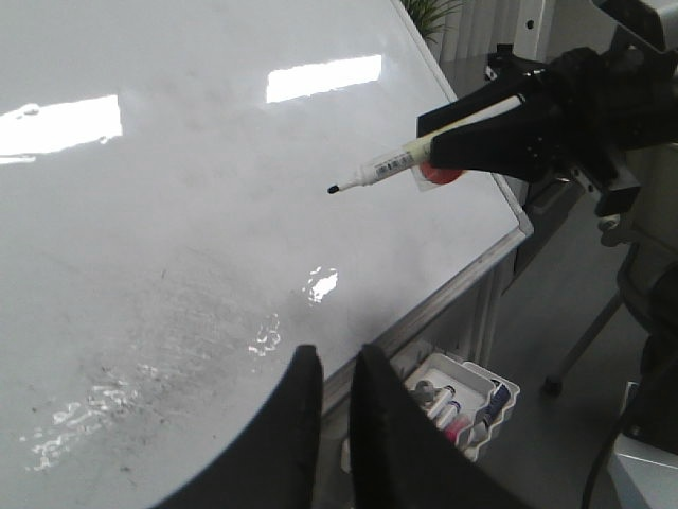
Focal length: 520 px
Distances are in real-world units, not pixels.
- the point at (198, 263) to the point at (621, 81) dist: 28.6 centimeters
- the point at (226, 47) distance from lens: 45.6 centimeters
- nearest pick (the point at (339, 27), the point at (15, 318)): the point at (15, 318)
